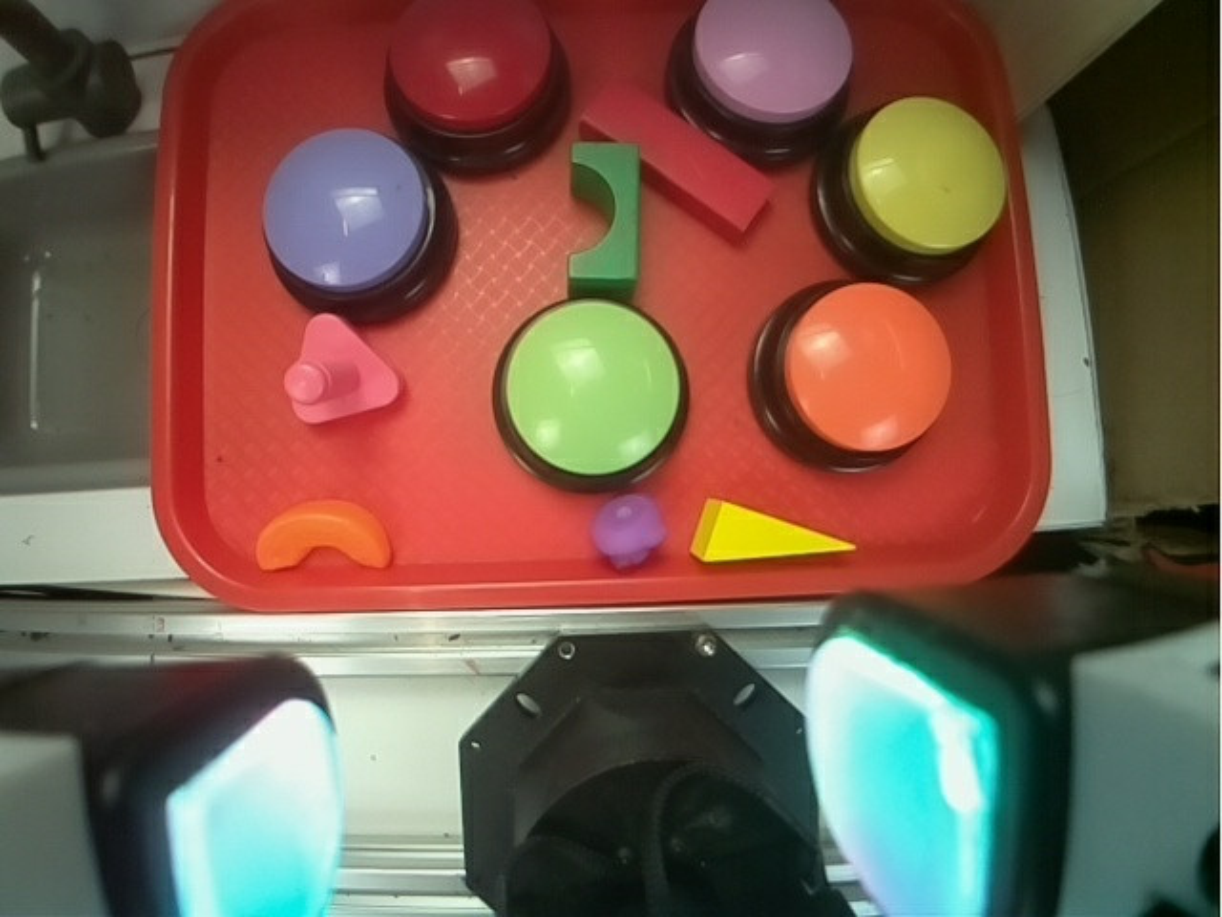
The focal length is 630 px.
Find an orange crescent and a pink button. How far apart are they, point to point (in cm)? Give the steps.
Orange crescent: pixel (327, 541), depth ≈ 27.1 cm
Pink button: pixel (774, 58), depth ≈ 26.6 cm
Gap in the image plane ≈ 28.8 cm
Depth gap = 27.1 - 26.6 = 0.5 cm
Total distance = sqrt(gap in the image plane^2 + depth gap^2) = sqrt(28.8^2 + 0.5^2) = 28.8 cm
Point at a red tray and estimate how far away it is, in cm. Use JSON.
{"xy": [212, 554], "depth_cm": 27.3}
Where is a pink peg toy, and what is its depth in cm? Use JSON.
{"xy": [338, 373], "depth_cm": 26.4}
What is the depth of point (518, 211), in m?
0.291
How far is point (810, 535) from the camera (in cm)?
27.2
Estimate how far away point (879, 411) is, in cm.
26.7
